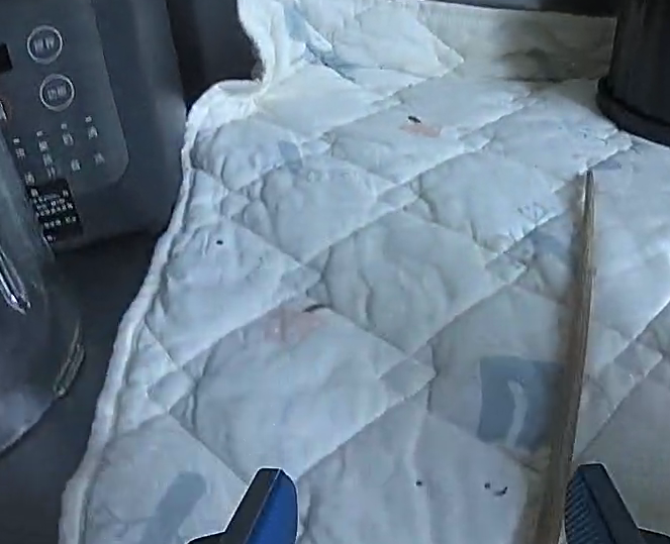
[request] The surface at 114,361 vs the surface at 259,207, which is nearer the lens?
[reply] The surface at 114,361.
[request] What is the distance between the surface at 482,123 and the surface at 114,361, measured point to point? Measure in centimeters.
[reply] 26.8 cm.
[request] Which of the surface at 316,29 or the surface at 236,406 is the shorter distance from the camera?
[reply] The surface at 236,406.
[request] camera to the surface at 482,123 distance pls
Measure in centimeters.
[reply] 38.9 cm.
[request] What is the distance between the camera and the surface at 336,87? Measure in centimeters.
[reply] 43.7 cm.
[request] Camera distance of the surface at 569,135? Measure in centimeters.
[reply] 37.2 cm.
